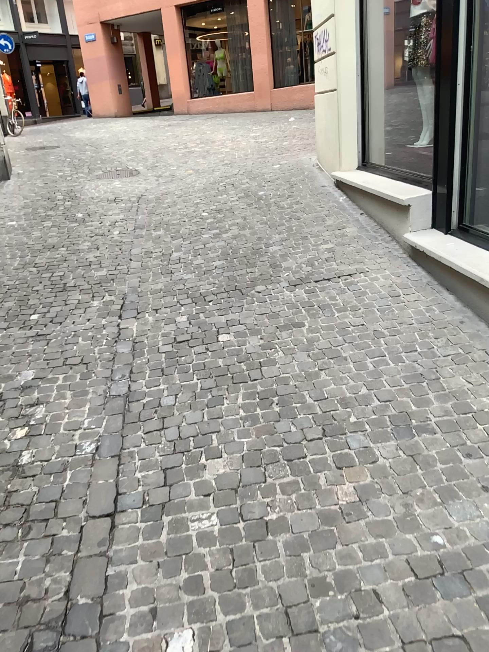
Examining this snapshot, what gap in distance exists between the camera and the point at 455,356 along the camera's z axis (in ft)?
10.1

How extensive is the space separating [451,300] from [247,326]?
4.55 feet

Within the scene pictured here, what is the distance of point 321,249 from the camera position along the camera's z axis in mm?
4758

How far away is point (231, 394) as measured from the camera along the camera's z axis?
297cm

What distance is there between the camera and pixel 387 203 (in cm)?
497

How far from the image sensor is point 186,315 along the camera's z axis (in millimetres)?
3922

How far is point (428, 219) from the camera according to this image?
4.27 meters

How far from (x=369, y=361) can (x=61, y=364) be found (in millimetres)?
1905

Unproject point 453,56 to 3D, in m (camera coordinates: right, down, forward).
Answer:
(1.49, -1.86, 3.86)

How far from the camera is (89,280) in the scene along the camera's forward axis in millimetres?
4766

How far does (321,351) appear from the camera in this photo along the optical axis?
3.25 meters

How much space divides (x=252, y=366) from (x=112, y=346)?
1.03 meters

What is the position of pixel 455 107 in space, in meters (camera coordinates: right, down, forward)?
(1.50, -1.50, 3.84)

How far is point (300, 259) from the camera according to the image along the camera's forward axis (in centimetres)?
461

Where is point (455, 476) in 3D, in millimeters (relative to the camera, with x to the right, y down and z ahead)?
(888, 658, 2275)

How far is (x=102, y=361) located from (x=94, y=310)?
2.75 feet
